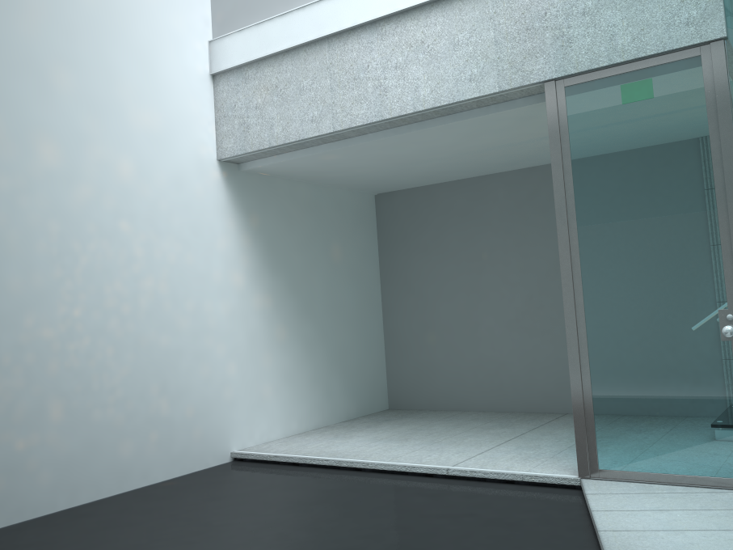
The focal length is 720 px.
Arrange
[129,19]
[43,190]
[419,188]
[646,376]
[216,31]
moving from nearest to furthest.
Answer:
[646,376], [43,190], [129,19], [216,31], [419,188]

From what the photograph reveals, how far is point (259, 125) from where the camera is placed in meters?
4.87

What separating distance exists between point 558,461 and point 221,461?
225cm

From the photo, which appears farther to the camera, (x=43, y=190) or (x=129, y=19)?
(x=129, y=19)

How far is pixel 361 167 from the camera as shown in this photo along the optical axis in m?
5.47

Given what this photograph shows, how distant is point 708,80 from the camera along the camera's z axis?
329 centimetres

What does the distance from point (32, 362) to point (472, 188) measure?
3.75 m

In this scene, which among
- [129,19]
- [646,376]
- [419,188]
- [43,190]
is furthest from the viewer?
[419,188]

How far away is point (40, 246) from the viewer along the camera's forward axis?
3950 mm

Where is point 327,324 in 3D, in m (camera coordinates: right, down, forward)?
(-0.32, 0.41, 6.00)

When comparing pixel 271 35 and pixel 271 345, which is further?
pixel 271 345

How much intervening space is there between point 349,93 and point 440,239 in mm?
2209

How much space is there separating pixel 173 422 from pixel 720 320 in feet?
10.6

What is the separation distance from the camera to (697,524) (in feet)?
9.13

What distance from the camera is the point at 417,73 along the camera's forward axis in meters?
4.16

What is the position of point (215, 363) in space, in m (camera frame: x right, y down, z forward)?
(-1.03, 0.60, 4.94)

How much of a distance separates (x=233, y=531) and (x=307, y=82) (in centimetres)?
276

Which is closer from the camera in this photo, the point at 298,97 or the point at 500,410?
the point at 298,97

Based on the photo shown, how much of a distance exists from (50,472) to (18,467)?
0.62 feet

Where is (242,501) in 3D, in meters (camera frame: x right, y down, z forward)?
(-0.66, 1.20, 3.87)

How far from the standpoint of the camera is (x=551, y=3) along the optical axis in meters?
3.69

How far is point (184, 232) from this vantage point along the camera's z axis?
4.81 metres

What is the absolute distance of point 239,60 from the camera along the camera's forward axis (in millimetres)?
4939
